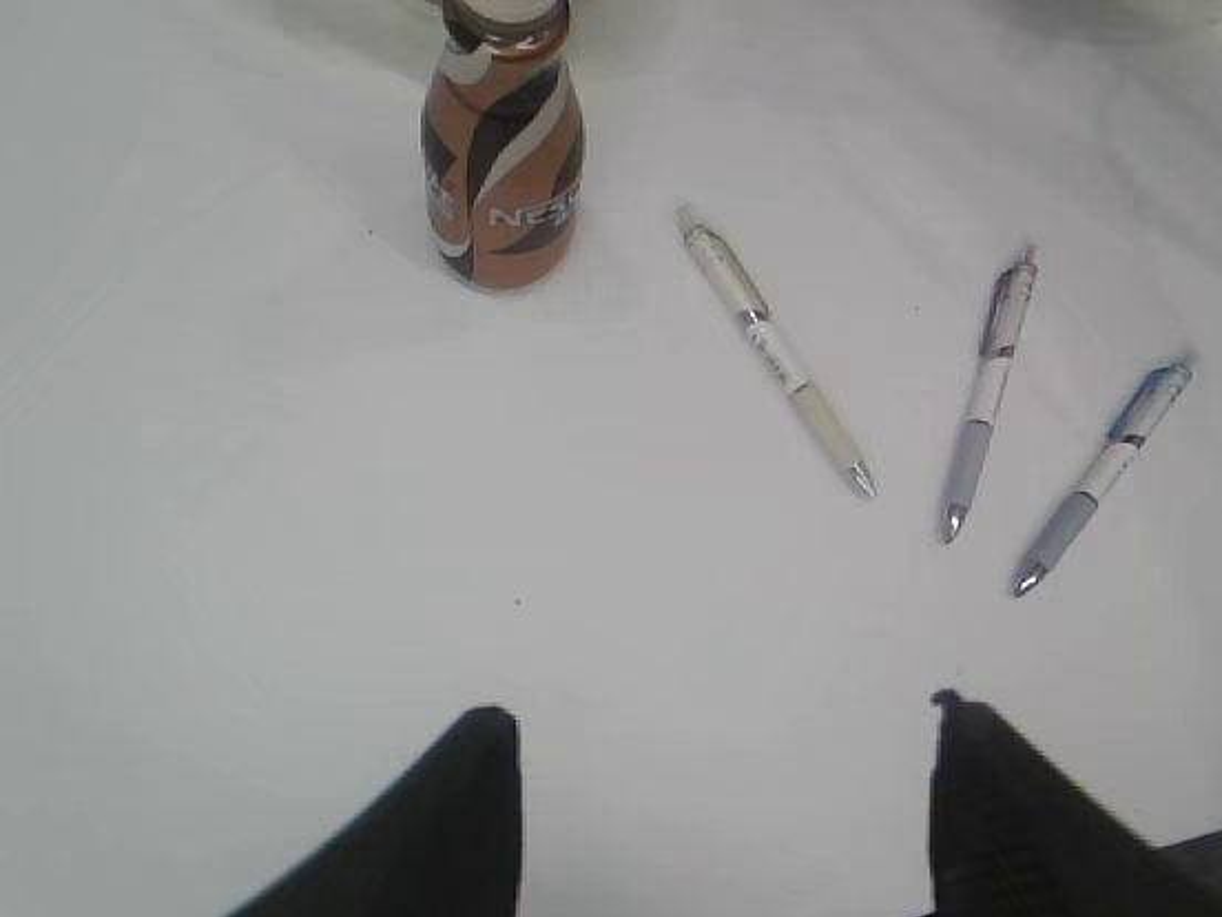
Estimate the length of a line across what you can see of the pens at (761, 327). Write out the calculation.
Real size ~ 15.0 cm
Edge pixels: (682, 208), (873, 495)
Apparent size = sqrt((873 - 682)**2 + (495 - 208)**2) = 345 px
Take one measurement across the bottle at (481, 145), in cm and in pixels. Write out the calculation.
Real size ~ 5.5 cm
Edge pixels: (421, 145), (583, 145)
Apparent size = 583 - 421 = 162 px
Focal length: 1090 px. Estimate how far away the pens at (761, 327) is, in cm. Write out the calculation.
Distance = focal length * real size / apparent size = 1090 * 15.0 / 345 = 47.4 cm
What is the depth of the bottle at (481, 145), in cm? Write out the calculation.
Distance = focal length * real size / apparent size = 1090 * 5.5 / 162 = 37.0 cm
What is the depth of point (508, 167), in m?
0.37
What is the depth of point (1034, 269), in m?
0.50
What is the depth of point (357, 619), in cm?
40.4
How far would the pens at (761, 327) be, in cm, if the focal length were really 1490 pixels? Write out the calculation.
Distance = focal length * real size / apparent size = 1490 * 15.0 / 345 = 64.8 cm
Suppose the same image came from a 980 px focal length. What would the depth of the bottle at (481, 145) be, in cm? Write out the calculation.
Distance = focal length * real size / apparent size = 980 * 5.5 / 162 = 33.3 cm
